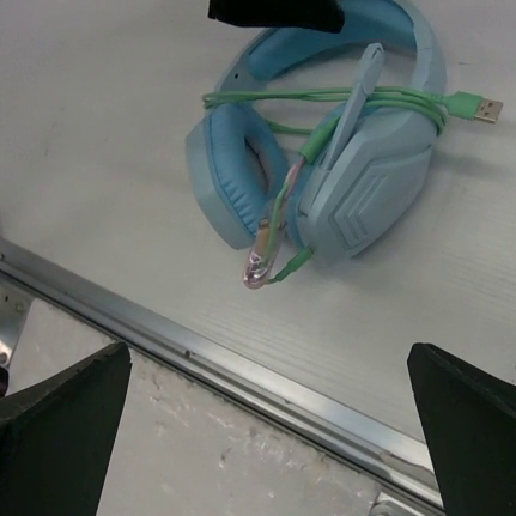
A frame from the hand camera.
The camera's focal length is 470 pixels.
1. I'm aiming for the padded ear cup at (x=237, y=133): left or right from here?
Left
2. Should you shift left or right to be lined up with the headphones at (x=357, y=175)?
Right
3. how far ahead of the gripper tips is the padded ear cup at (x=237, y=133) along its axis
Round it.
22 centimetres
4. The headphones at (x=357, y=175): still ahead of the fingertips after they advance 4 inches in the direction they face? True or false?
True
